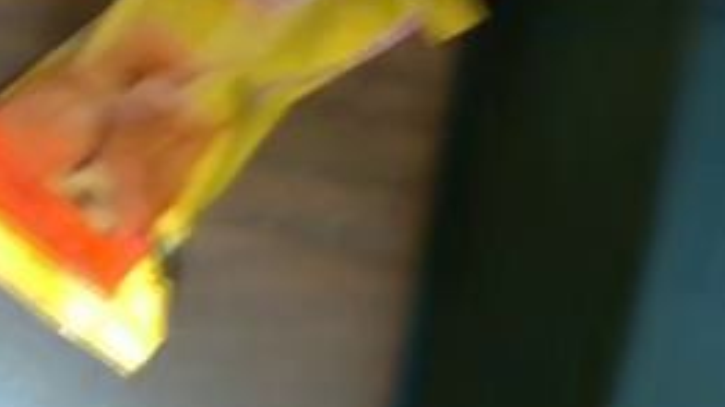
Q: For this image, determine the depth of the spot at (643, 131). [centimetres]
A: 15.0 centimeters
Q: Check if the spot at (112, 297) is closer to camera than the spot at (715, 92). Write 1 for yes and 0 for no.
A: 1
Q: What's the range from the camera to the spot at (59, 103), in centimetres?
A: 16.5 centimeters
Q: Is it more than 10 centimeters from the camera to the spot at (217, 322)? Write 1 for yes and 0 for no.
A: 1
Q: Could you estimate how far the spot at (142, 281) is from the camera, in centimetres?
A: 17.5 centimeters
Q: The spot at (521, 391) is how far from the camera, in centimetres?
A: 17.1 centimeters
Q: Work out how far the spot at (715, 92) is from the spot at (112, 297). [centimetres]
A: 14.8 centimeters
